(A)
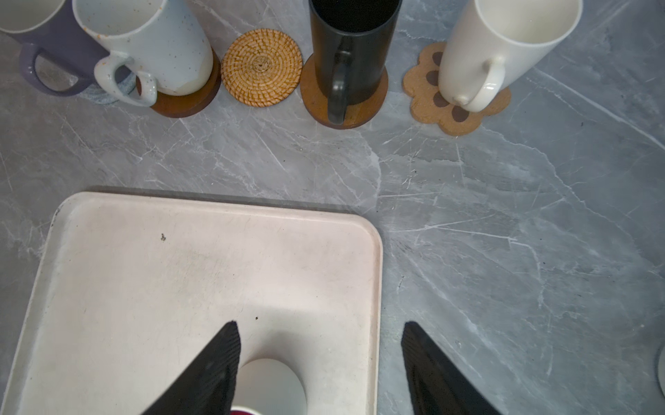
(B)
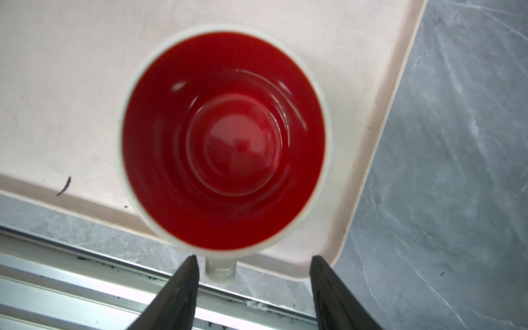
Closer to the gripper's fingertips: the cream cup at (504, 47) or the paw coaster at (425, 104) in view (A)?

cream cup

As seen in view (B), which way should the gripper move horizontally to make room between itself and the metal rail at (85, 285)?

right

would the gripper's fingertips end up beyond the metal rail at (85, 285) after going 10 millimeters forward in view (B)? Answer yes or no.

No

